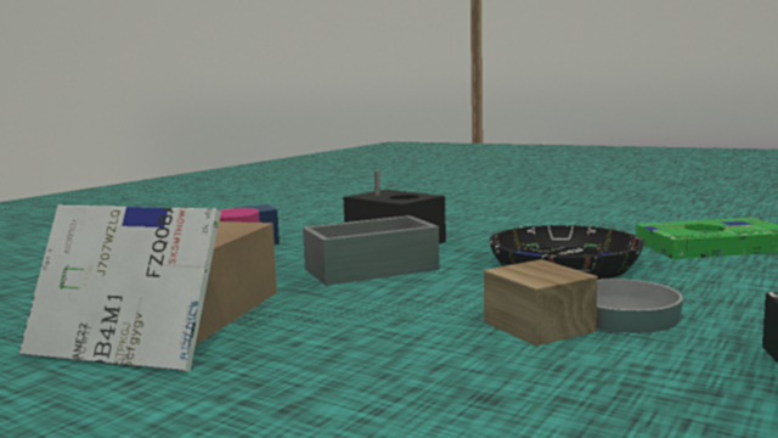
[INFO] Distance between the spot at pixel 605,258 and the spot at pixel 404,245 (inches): 5.0
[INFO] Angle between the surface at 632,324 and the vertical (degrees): 5
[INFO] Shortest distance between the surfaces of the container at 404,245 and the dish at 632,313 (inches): 4.4
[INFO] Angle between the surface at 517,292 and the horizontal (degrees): 90
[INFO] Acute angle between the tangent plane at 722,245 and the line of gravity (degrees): 0
